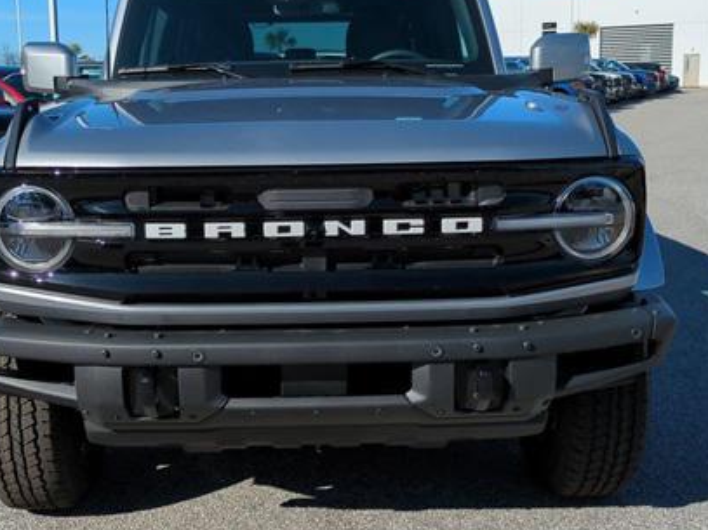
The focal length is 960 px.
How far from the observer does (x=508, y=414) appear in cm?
267

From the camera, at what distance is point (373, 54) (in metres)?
4.14

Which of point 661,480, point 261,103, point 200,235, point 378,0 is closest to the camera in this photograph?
point 200,235

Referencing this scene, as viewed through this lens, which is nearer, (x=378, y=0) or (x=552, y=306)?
(x=552, y=306)

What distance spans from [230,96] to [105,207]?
0.77m

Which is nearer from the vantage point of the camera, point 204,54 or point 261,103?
point 261,103

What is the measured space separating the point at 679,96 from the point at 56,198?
44814 mm

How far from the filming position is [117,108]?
3.07 meters

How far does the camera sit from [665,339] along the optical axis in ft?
8.93

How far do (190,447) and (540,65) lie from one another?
221cm

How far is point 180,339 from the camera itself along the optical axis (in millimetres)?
2509

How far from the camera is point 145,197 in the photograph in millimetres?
2535

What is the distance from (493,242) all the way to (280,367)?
67 centimetres

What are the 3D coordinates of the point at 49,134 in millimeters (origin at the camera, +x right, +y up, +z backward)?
(-875, 375, -2709)

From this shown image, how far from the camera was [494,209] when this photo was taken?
8.57 ft

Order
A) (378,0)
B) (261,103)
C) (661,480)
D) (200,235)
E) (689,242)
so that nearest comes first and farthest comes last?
1. (200,235)
2. (261,103)
3. (661,480)
4. (378,0)
5. (689,242)

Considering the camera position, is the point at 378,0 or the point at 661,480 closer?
the point at 661,480

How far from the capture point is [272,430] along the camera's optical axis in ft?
8.70

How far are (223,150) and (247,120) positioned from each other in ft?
0.71

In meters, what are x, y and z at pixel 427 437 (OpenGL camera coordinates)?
(0.21, -0.49, -2.75)

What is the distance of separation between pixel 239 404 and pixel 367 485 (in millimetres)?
1103

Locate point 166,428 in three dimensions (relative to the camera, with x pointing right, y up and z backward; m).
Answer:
(-0.52, -0.45, -2.63)

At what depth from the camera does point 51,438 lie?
9.76 feet
